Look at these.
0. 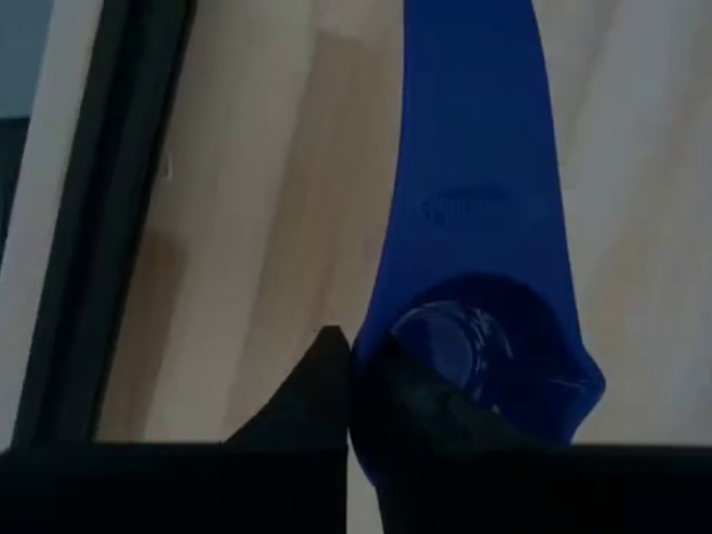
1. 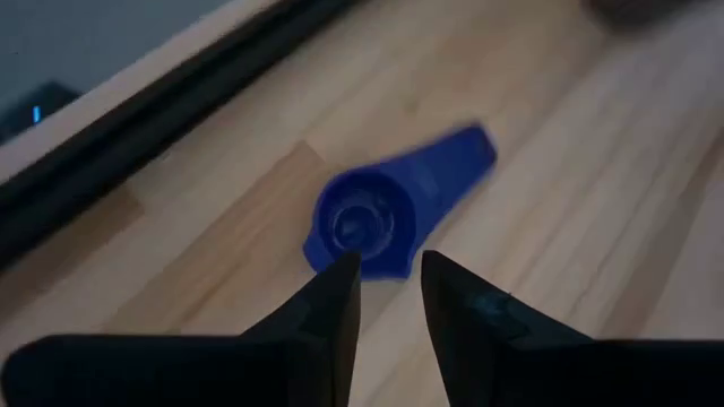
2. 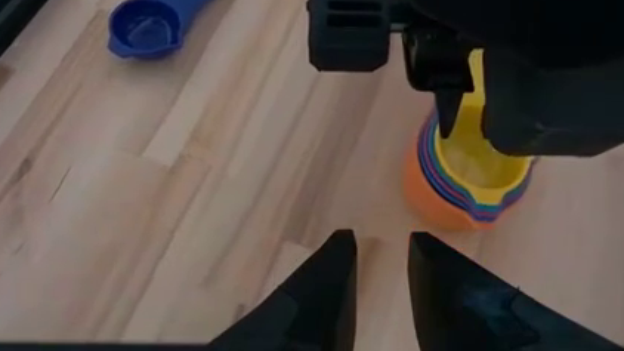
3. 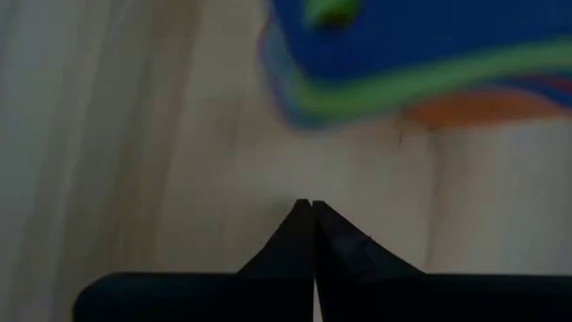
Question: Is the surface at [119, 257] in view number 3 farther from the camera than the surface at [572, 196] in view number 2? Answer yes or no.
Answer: No.

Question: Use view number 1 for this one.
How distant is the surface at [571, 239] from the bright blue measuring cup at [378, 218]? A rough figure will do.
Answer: Roughly 0.14 m.

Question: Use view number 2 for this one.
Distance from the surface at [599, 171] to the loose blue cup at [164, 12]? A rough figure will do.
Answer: Roughly 0.38 m.

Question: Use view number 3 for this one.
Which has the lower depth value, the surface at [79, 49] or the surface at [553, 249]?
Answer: The surface at [79, 49].

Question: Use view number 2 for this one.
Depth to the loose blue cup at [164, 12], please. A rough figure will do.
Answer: Roughly 0.39 m.

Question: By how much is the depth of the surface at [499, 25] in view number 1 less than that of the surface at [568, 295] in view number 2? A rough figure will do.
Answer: 0.10 m.

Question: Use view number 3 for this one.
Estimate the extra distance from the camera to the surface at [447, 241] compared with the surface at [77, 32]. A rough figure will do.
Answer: Roughly 0.05 m.

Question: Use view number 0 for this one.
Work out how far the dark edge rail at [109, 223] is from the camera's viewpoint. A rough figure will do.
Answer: Roughly 0.14 m.

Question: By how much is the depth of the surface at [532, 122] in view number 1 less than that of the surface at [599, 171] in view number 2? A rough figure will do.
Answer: 0.15 m.

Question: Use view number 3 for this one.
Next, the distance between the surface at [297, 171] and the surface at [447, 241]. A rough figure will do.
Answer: Roughly 0.08 m.

